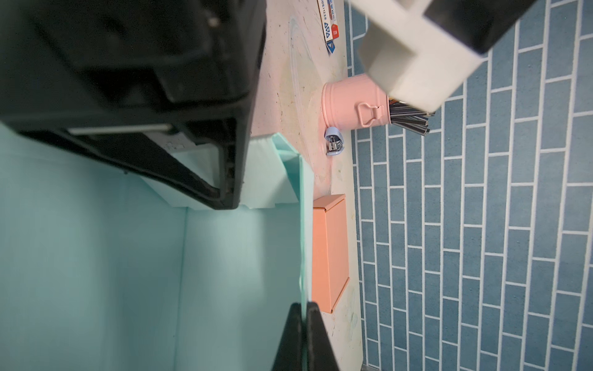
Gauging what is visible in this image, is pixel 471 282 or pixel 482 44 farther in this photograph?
pixel 471 282

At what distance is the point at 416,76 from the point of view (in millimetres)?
67

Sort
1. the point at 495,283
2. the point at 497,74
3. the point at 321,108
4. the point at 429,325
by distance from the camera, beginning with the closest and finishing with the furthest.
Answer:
the point at 321,108
the point at 497,74
the point at 495,283
the point at 429,325

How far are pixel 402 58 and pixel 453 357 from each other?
798mm

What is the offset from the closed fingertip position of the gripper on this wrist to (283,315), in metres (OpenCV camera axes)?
(-0.010, 0.015, 0.026)

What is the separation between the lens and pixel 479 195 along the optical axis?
0.495m

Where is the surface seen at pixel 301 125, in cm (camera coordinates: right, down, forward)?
(0.1, -10.0, 33.0)

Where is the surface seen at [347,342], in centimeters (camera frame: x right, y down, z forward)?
(11.7, 35.5, 53.5)

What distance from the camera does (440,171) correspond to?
0.523 metres

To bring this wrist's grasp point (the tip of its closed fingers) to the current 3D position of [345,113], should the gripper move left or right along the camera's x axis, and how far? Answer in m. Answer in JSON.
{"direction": "right", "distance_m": 0.083}

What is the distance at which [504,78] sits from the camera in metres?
0.445

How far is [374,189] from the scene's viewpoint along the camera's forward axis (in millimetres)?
604

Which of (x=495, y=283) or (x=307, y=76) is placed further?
(x=495, y=283)

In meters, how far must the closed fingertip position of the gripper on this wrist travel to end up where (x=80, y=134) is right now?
0.096

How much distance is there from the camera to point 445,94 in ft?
0.238

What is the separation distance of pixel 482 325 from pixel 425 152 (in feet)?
1.444

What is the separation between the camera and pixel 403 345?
0.641 m

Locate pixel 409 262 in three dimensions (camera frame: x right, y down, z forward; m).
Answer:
(0.305, 0.179, 0.591)

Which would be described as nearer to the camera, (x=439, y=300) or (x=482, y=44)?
(x=482, y=44)

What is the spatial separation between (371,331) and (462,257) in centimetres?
36.3

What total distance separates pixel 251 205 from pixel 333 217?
8.40 inches

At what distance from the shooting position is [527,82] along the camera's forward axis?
431 millimetres

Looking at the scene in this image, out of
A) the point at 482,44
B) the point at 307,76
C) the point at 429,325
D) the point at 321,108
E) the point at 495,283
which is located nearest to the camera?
the point at 482,44

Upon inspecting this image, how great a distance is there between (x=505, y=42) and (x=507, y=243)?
411 millimetres

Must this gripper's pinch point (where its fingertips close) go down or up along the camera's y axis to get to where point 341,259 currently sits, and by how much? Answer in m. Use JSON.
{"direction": "down", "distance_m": 0.056}

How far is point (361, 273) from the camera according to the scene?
0.666 m

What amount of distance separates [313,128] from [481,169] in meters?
0.417
